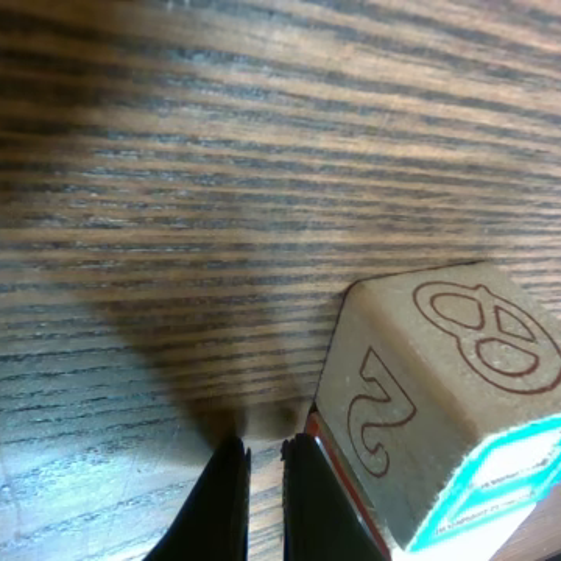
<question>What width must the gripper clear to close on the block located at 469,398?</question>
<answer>About 1.8 inches, judging by the image.</answer>
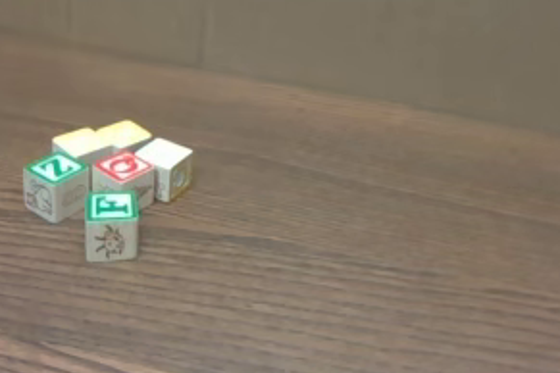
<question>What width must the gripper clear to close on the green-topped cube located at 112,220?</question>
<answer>About 1.2 inches, judging by the image.</answer>
